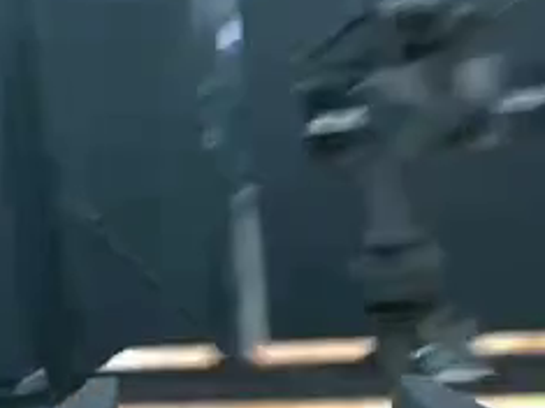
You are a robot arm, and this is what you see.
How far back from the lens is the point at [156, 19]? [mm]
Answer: 1344 mm
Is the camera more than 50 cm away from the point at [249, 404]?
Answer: yes
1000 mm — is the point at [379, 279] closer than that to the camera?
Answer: yes
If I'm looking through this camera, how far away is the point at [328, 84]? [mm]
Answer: 559 mm
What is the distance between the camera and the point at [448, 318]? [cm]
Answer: 79.4 cm
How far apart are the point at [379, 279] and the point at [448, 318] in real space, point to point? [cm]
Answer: 10.6 cm
